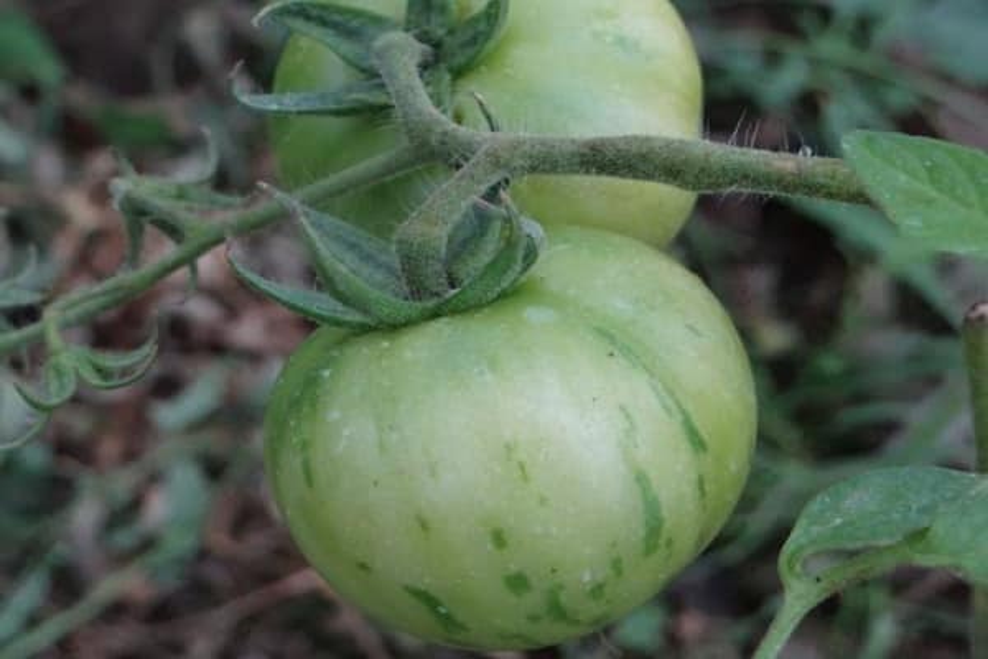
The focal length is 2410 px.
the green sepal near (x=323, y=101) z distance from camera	0.361 meters
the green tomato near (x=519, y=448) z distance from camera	0.320 meters
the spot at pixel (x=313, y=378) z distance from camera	0.339 meters
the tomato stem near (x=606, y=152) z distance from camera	0.325 meters
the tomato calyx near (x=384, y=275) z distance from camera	0.342 meters
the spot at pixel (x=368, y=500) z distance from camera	0.326 meters
